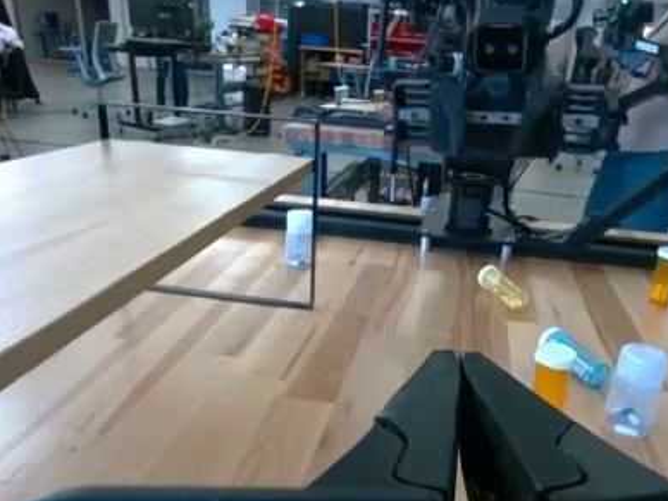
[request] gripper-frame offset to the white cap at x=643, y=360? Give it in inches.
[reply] Right by 5.6 inches; down by 4.8 inches; forward by 9.4 inches.
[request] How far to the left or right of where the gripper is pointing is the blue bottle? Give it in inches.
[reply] Right by 5.2 inches.
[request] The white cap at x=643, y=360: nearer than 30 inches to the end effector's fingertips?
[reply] Yes.
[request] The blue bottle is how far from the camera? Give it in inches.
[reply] Approx. 17.9 inches.
